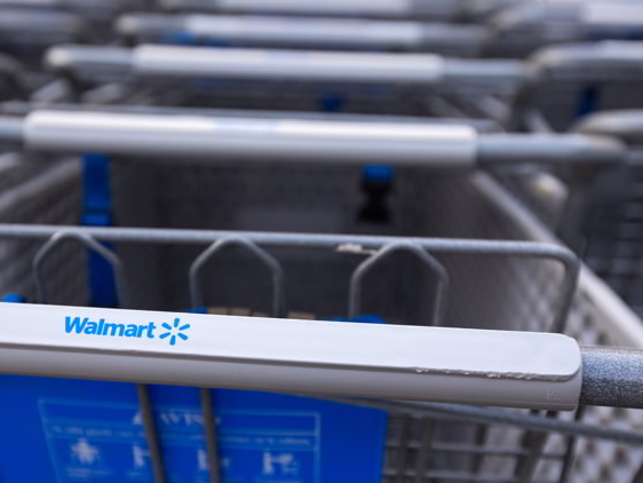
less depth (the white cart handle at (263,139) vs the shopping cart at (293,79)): the white cart handle
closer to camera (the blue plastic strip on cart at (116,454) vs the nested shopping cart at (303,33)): the blue plastic strip on cart
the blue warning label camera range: 0.432 m
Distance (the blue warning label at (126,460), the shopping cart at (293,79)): 0.458 m
